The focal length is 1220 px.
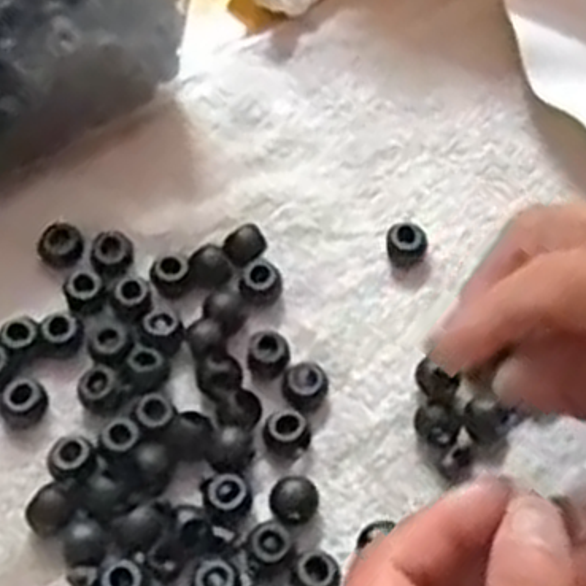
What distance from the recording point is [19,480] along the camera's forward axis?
0.40 m

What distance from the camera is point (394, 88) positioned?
481mm

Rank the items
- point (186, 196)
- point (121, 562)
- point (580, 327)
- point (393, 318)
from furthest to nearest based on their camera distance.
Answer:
point (186, 196)
point (393, 318)
point (121, 562)
point (580, 327)

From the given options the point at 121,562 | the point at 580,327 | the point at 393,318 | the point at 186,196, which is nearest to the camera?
the point at 580,327

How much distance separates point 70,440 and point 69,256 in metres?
0.07

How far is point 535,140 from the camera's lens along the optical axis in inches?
18.35

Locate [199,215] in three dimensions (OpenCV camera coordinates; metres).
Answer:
(-0.034, -0.029, 0.448)

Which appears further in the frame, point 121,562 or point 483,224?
point 483,224

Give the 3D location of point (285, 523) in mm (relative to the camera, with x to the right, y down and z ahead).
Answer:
(-2, 72, 392)

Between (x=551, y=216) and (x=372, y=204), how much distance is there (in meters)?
0.12

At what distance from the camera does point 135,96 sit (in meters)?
0.44

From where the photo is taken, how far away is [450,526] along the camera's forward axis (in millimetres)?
335

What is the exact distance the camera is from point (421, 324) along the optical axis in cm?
42.2

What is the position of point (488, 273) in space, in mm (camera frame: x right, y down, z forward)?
(56, -5, 345)

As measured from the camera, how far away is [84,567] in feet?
1.23

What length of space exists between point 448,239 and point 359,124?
62mm

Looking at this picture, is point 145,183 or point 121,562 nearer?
point 121,562

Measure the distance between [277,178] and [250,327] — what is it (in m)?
0.07

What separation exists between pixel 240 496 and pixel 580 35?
0.24 m

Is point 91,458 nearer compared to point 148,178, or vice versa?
point 91,458

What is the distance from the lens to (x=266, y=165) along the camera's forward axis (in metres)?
0.46

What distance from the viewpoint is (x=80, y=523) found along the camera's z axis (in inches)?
15.03

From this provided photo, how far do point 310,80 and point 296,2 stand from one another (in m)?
0.03
